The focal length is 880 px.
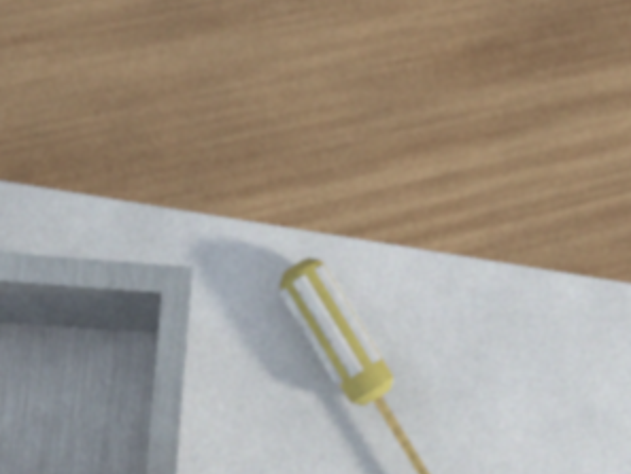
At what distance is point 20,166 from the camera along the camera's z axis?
289mm

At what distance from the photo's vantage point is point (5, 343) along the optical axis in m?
0.271

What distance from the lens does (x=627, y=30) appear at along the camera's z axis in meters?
0.338

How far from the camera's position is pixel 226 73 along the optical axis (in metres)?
0.309

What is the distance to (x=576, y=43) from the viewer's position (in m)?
0.333

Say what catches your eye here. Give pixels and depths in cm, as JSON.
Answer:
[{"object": "screwdriver", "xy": [349, 353], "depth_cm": 27.2}]
